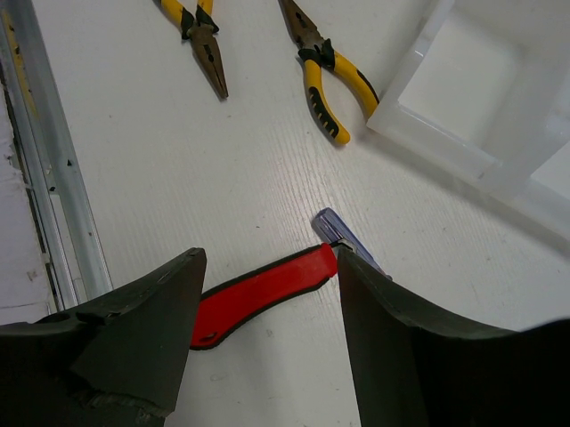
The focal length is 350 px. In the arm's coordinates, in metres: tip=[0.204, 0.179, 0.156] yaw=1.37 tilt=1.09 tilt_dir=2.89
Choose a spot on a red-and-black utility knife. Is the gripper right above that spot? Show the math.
Red-and-black utility knife: at (268, 294)
Where the gripper would land: (259, 271)
Offset right in the picture ≈ 0.007 m
Offset up in the picture ≈ -0.017 m
Picture right, in the arm's axes = (cos(yaw), sin(yaw)) = (cos(1.37), sin(1.37)) = (0.199, 0.980)
Picture up, in the arm's axes = (-sin(yaw), cos(yaw)) = (-0.980, 0.199)
Move = offset right · picture right + offset up · picture up = 0.007 · (0.199, 0.980) + (-0.017) · (-0.980, 0.199) = (0.018, 0.003) m
Goal = tip + move = (0.204, 0.179) + (0.018, 0.003) = (0.222, 0.182) m
Distance to move = √(0.018² + 0.003²) = 0.018 m
Lined up (within 0.02 m)? 0.018 < 0.02, so yes
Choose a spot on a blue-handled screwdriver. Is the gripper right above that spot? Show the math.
Blue-handled screwdriver: at (334, 227)
Where the gripper would land: (259, 271)
Offset right in the picture ≈ 0.061 m
Offset up in the picture ≈ 0.038 m
Picture right, in the arm's axes = (cos(yaw), sin(yaw)) = (cos(1.37), sin(1.37)) = (0.199, 0.980)
Picture up, in the arm's axes = (-sin(yaw), cos(yaw)) = (-0.980, 0.199)
Move = offset right · picture right + offset up · picture up = 0.061 · (0.199, 0.980) + 0.038 · (-0.980, 0.199) = (-0.025, 0.067) m
Goal = tip + move = (0.204, 0.179) + (-0.025, 0.067) = (0.179, 0.246) m
Distance to move = √((-0.025)² + 0.067²) = 0.072 m
Lined up (within 0.02 m)? 0.072 ≥ 0.02, so no
